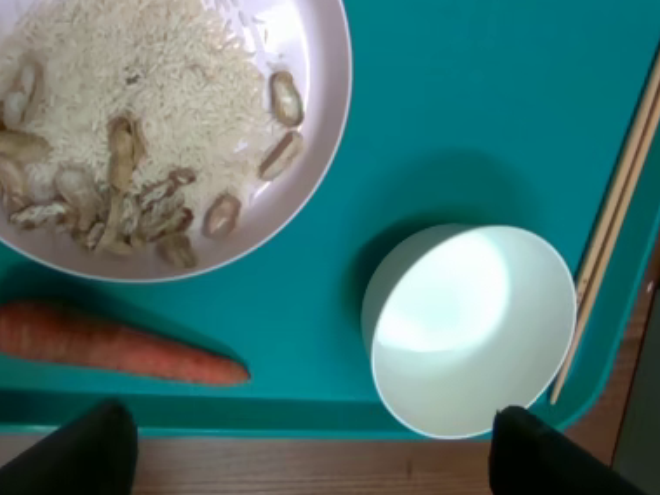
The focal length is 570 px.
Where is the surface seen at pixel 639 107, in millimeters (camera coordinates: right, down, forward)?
(187, -85, 342)

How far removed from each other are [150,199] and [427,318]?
172 millimetres

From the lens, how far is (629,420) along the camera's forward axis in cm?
40.1

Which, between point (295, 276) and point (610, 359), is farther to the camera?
point (610, 359)

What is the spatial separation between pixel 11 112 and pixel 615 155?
33.0 centimetres

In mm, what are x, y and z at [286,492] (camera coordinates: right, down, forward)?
(-27, 149, 347)

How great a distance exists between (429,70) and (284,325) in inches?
6.17

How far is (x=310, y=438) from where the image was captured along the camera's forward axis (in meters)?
0.324

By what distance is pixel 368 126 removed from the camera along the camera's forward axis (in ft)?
0.965

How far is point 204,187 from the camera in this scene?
267 mm

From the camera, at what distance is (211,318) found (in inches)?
11.73

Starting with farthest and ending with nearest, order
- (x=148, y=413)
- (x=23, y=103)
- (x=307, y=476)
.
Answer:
1. (x=307, y=476)
2. (x=148, y=413)
3. (x=23, y=103)

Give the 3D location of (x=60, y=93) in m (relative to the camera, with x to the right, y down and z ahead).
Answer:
(-0.114, -0.065, 0.233)

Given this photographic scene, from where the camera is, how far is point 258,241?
0.272 meters

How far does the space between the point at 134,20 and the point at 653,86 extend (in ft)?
0.968

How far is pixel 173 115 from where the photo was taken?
9.81 inches

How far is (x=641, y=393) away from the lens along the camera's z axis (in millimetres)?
394

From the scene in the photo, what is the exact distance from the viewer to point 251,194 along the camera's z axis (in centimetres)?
27.6

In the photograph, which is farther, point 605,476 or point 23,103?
point 23,103

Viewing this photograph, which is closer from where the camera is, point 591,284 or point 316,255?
point 316,255

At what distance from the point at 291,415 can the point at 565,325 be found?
15.9 centimetres

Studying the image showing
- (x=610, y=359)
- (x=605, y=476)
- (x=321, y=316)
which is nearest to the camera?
(x=605, y=476)

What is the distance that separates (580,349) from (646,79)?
0.176 meters
